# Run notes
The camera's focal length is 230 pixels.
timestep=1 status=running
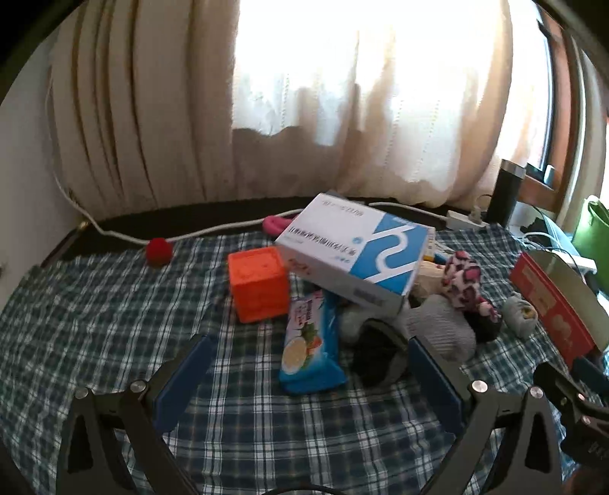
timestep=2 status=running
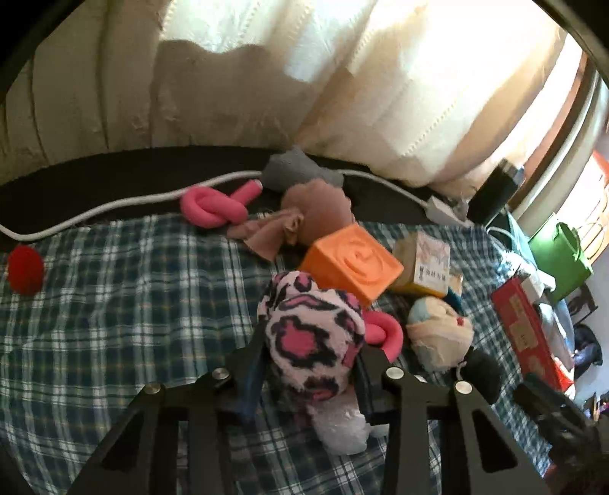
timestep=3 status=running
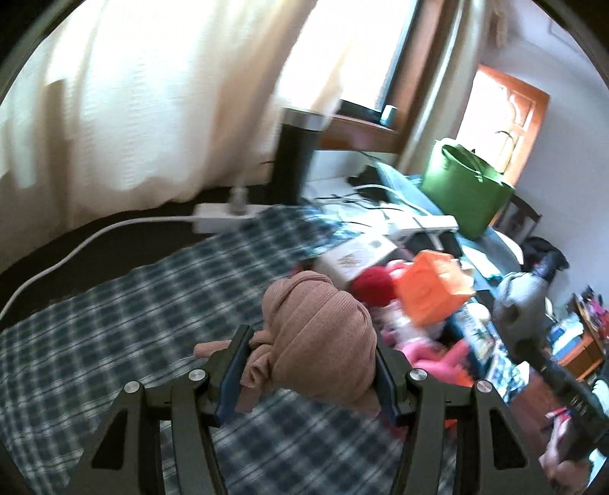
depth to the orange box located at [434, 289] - 19.4 centimetres
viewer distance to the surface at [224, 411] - 6.5 centimetres
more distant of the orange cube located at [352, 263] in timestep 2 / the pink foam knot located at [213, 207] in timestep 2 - the pink foam knot
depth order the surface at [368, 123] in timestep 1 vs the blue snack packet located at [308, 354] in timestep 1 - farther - the surface at [368, 123] in timestep 1
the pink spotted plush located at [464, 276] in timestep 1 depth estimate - 17.4 centimetres
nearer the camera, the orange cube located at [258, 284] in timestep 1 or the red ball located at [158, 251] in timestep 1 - the orange cube
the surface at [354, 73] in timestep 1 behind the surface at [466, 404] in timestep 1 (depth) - 25.0 centimetres
